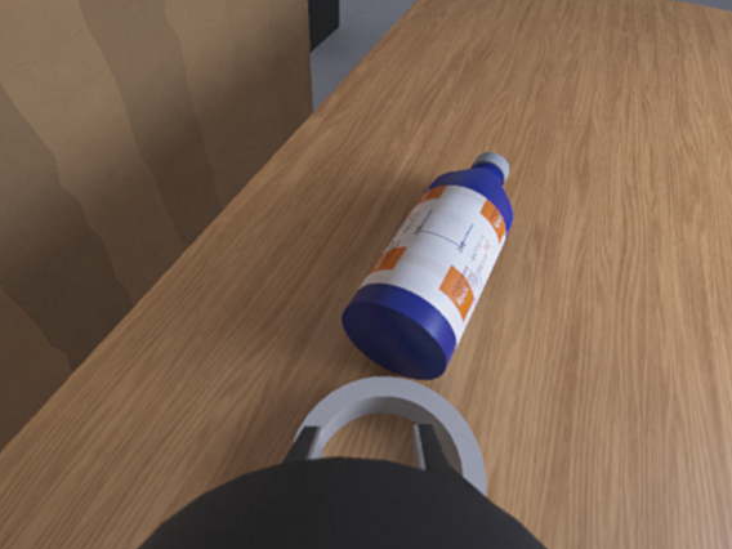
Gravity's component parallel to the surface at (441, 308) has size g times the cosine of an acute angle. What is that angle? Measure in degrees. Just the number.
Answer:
55
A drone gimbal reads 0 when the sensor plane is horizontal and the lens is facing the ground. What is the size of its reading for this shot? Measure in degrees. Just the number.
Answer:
38
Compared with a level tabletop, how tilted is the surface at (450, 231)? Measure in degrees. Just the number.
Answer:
5
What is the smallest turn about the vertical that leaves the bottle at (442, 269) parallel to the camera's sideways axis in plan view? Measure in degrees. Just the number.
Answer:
62
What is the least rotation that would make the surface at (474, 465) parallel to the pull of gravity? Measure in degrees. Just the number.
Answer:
90
